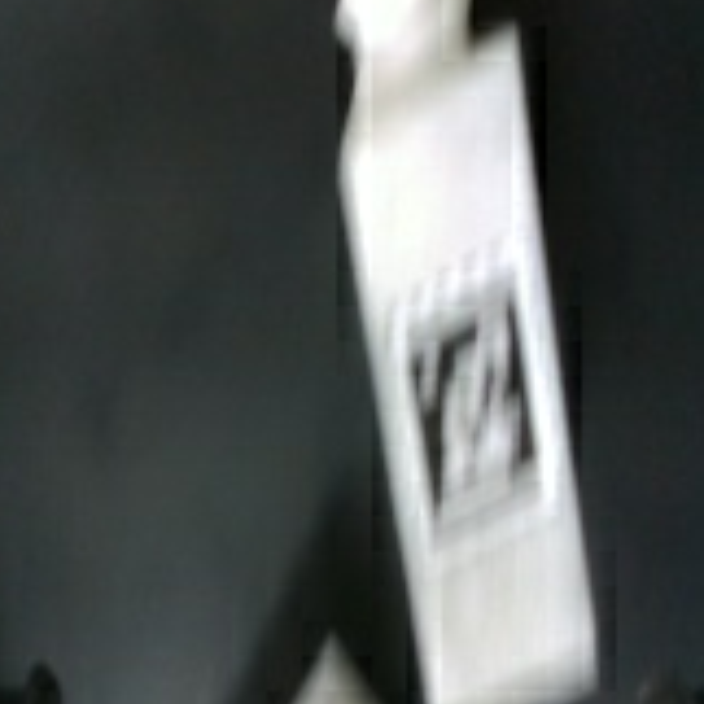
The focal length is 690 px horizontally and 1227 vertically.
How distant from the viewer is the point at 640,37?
143 mm

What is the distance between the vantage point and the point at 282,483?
15.5cm

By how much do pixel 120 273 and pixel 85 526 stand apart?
0.035 meters

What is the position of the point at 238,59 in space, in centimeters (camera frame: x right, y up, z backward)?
(-2.4, 3.4, -14.3)

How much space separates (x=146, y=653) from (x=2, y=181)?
0.224 ft

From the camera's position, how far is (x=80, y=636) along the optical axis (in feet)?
0.523

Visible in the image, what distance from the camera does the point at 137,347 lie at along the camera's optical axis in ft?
0.495

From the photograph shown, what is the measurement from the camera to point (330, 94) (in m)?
0.144

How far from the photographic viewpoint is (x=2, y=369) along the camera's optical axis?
0.151 meters

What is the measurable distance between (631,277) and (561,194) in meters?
0.018

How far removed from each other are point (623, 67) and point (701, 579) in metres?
0.066

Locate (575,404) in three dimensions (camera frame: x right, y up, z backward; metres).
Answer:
(0.048, -0.006, -0.153)

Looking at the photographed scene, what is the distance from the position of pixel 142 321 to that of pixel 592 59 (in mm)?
99

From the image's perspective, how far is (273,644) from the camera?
0.525ft

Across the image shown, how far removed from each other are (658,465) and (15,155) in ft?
0.473

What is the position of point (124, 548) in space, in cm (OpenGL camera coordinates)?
(-5.3, -2.6, -15.7)

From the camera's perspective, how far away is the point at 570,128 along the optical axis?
0.478ft

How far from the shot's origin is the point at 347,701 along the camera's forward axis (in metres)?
0.160
